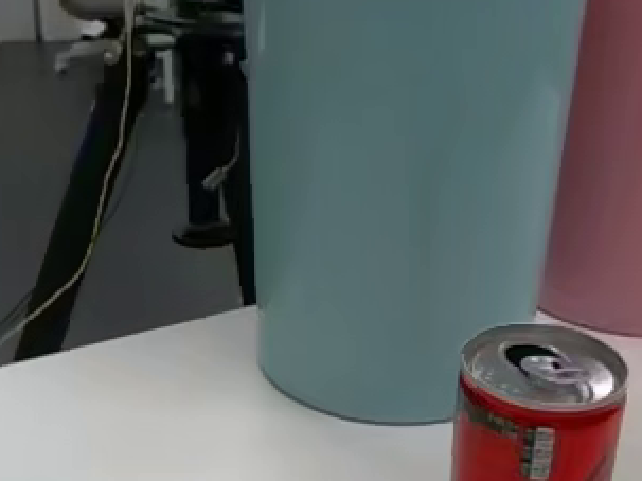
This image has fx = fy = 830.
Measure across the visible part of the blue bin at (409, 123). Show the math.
True size ≈ 14.0 cm
Opposite edges: (253, 159), (555, 181)
Size in pixels = √((555 − 253)² + (181 − 159)²) = 303 px
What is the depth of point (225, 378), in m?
0.43
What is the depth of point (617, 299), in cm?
50.1
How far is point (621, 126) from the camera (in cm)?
45.6
